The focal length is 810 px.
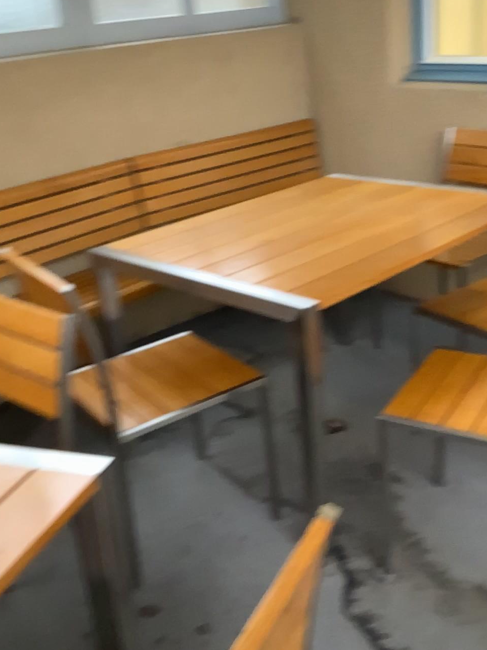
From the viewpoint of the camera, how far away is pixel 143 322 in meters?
3.64

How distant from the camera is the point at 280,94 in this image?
13.1 feet

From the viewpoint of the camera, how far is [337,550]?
2.24 meters

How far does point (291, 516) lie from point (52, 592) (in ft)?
2.29

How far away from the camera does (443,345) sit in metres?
2.42

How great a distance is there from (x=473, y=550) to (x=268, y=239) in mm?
1045

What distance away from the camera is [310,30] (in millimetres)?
3823

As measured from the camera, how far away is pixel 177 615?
2.05 m

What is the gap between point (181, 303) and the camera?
3.79 meters

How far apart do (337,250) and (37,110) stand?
5.01 ft

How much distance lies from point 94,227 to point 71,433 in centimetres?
127

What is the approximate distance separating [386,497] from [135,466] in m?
0.82

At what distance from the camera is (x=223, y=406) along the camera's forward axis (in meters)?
3.09

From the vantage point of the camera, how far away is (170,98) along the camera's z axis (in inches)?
142

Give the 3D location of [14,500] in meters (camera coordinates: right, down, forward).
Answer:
(-0.35, 0.27, 1.27)

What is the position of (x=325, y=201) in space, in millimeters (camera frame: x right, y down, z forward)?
(287, -431, 2810)

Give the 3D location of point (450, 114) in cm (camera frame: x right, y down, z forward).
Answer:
(88, -89, 336)

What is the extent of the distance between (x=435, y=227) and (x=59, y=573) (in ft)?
4.79
